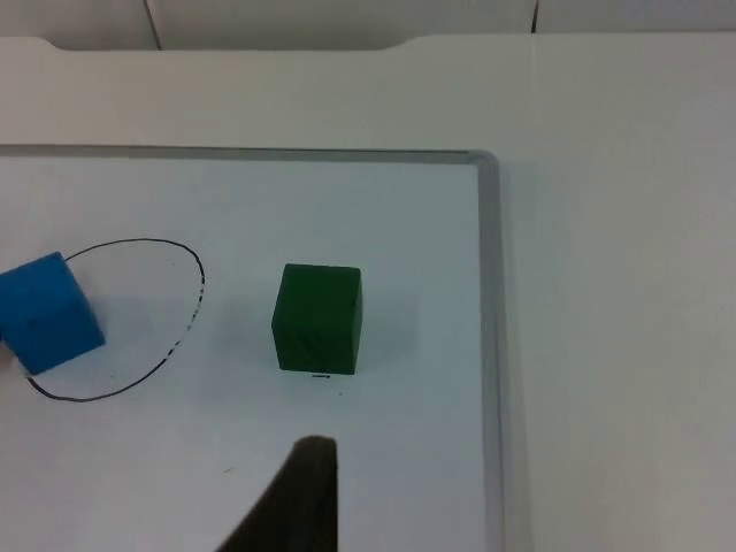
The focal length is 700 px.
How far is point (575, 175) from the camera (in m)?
0.562
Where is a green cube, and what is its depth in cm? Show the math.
Location: (317, 319)
Endpoints: (313, 373), (320, 264)
Span in pixels = √((320 - 313)² + (373 - 264)²) = 109 px
True span ≈ 7.0 cm
Depth = focal length × true span / span in pixels = 700 × 7.0 / 109 = 45.0 cm
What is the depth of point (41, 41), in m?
0.747
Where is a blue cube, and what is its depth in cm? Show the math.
Location: (48, 313)
Endpoints: (20, 267), (63, 361)
Span in pixels = √((63 - 20)² + (361 - 267)²) = 103 px
True span ≈ 6.6 cm
Depth = focal length × true span / span in pixels = 700 × 6.6 / 103 = 44.9 cm
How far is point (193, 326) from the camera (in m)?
0.479
